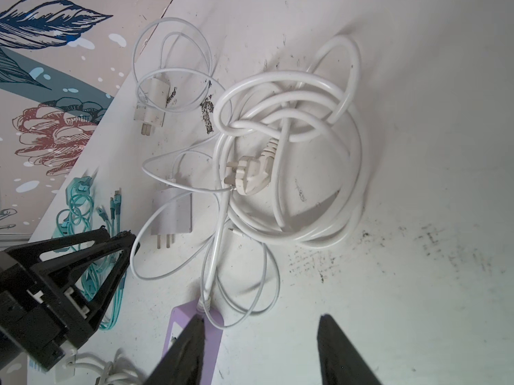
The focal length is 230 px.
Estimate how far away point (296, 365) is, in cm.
19.1
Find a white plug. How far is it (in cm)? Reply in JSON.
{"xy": [250, 176], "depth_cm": 20.8}
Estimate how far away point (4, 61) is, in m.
0.392
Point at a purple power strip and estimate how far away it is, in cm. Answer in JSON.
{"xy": [184, 312], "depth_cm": 23.3}
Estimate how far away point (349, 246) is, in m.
0.177
